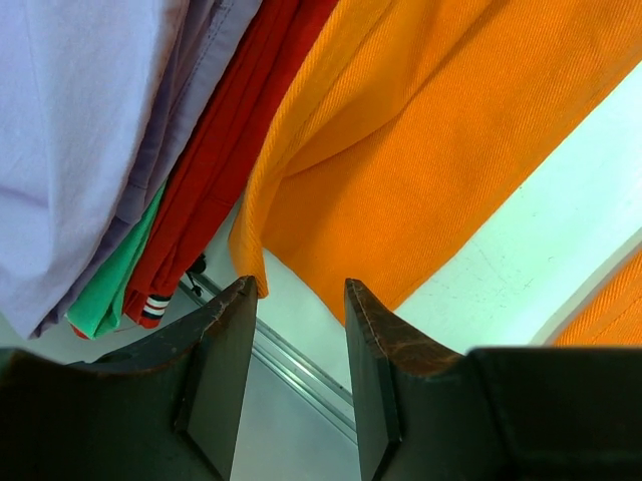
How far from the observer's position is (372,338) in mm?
88

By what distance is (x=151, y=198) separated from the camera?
17.3 cm

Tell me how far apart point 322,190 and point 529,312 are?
0.138m

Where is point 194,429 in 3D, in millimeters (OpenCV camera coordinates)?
(-23, 35, 74)

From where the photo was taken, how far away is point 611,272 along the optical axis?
0.653 feet

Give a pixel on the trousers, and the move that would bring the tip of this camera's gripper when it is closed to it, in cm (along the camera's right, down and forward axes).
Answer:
(401, 161), offset (5.7, -6.5, 7.9)

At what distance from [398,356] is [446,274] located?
0.551ft

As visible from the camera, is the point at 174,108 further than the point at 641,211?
No

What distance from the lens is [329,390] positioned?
0.289 metres

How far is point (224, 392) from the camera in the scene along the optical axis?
0.320ft

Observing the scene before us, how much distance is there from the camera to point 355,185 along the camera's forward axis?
0.791ft

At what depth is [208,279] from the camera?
300mm

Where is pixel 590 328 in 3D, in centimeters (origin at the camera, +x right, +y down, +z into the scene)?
(14.3, 4.3, 20.2)

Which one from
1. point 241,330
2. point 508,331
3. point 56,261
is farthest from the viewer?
point 508,331

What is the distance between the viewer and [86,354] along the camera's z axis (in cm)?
25.1

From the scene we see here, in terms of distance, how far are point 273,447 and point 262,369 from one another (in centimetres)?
6.1

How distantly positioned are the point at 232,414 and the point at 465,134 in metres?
0.181

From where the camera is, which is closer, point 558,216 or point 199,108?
point 199,108
